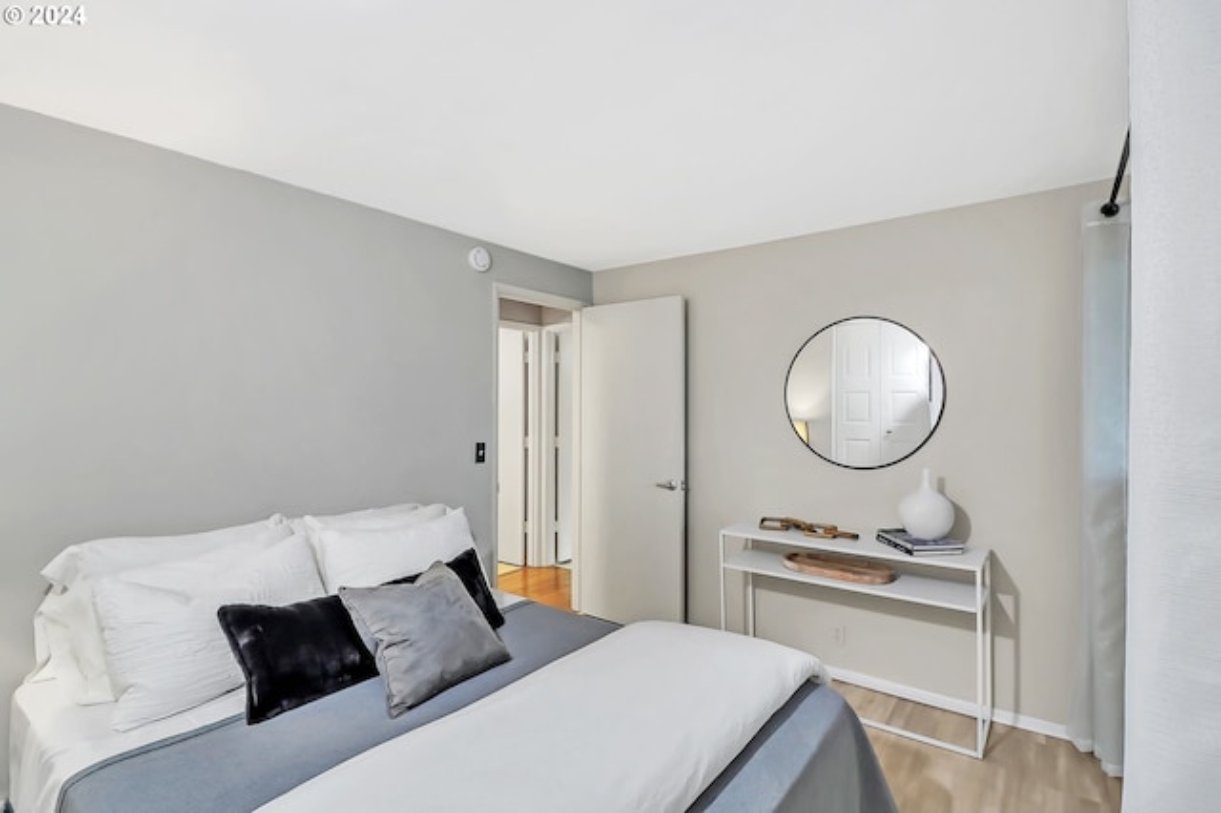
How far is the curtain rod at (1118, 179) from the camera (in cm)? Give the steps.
Edges: (1131, 131), (1102, 216)
Real span ≈ 34.2 cm
Span in the image = √((1131 − 1102)² + (216 − 131)²) = 90 px
Focal length ≈ 600 px
Depth = focal length × real span / span in the image = 600 × 34.2 / 90 = 228.0 cm
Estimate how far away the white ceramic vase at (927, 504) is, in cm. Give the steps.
Edges: (927, 468), (933, 540)
Real span ≈ 32.9 cm
Span in the image = √((933 − 927)² + (540 − 468)²) = 72 px
Depth = focal length × real span / span in the image = 600 × 32.9 / 72 = 274.2 cm
